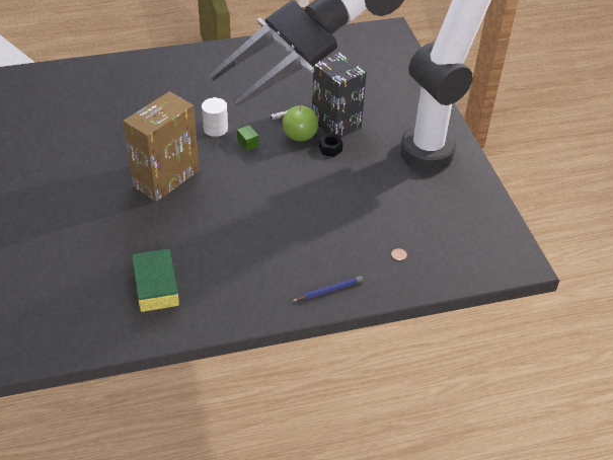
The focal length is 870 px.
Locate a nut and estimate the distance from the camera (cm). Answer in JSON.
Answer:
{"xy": [328, 142], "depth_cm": 160.7}

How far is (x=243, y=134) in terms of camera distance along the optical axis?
158.5cm

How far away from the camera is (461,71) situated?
1.427 m

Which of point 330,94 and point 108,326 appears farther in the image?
point 330,94

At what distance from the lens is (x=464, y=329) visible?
2.500 m

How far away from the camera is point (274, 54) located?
1.805m

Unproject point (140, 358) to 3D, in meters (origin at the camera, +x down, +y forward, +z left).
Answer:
(0.188, 1.274, 0.243)

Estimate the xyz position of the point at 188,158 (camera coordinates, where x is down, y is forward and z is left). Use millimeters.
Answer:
(-124, 1511, 204)

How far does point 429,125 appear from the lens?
1.515 meters

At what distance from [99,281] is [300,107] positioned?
482mm

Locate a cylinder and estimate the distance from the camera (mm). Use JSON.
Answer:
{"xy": [215, 117], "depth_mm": 1587}

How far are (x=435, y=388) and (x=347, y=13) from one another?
135.3 centimetres

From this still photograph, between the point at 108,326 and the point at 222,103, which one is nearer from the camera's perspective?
the point at 108,326

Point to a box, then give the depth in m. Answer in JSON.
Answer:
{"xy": [338, 94], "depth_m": 1.544}

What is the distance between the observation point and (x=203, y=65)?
1771 millimetres

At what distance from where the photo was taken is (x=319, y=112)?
162.3 cm

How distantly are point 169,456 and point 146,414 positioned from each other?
0.140 m

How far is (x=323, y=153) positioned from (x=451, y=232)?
284mm

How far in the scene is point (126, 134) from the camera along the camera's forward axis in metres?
1.432

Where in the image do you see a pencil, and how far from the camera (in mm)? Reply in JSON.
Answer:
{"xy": [330, 288], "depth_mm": 1363}
